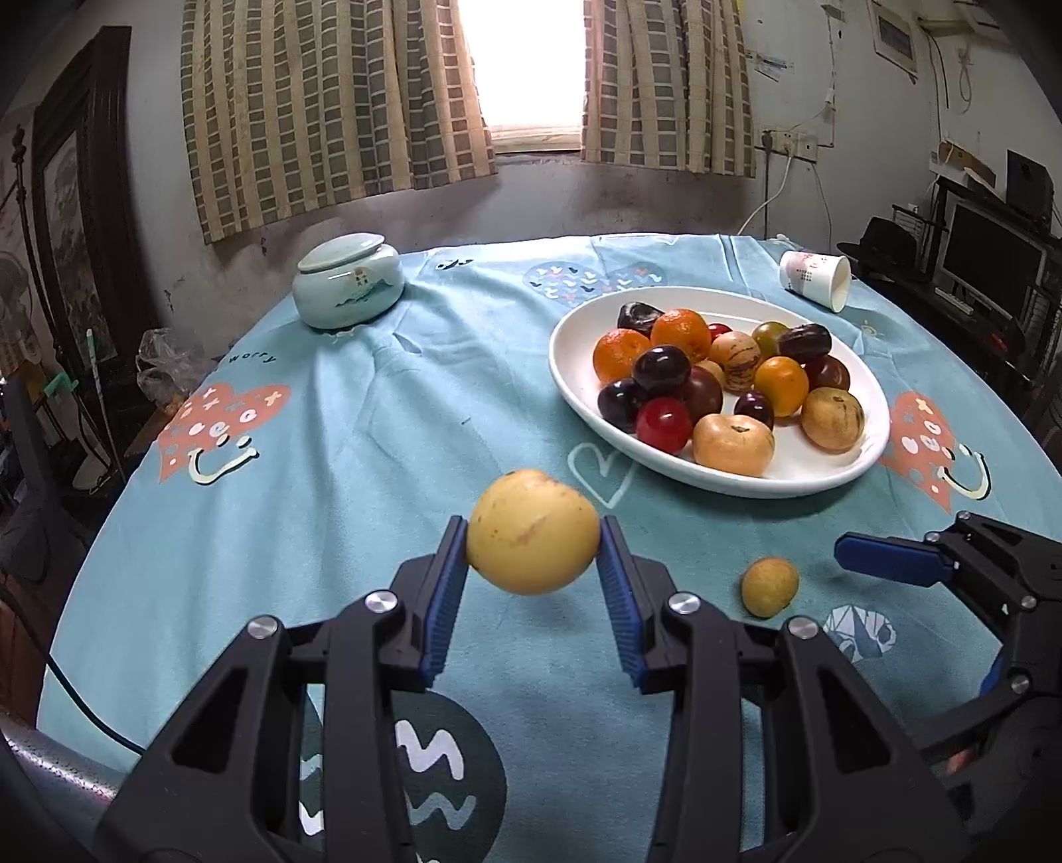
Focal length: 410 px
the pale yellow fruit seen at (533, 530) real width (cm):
3.6
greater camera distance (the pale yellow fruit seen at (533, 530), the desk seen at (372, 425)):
desk
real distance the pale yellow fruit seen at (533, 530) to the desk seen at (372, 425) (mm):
206
